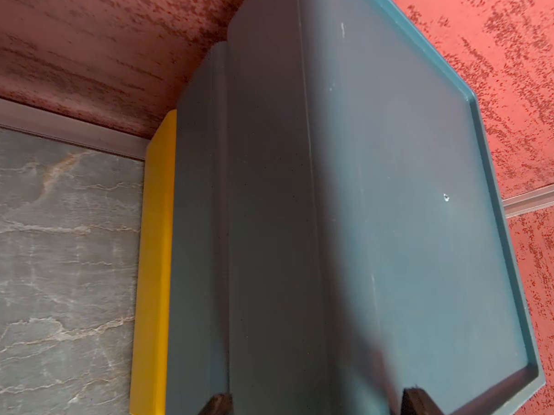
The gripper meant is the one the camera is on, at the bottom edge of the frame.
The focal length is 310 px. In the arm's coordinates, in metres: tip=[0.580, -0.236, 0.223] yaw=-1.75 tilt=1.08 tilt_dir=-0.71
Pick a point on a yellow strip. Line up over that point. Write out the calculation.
Yellow strip: pixel (154, 257)
Spot straight below the gripper: (318, 405)
Gap right in the picture ≈ -0.016 m
Gap up in the picture ≈ 0.076 m
Picture right, in the arm's axes = (cos(yaw), sin(yaw)) = (cos(-1.75), sin(-1.75)) = (-0.178, -0.984)
Picture up, in the arm's axes = (-sin(yaw), cos(yaw)) = (0.984, -0.178)
Move = gap right · picture right + gap up · picture up = -0.016 · (-0.178, -0.984) + 0.076 · (0.984, -0.178) = (0.078, 0.002) m
New position = tip + move = (0.580, -0.236) + (0.078, 0.002) = (0.658, -0.234) m
Distance to move = √(0.078² + 0.002²) = 0.078 m
Lined up before moving (within 0.02 m)? 0.078 ≥ 0.02, so no
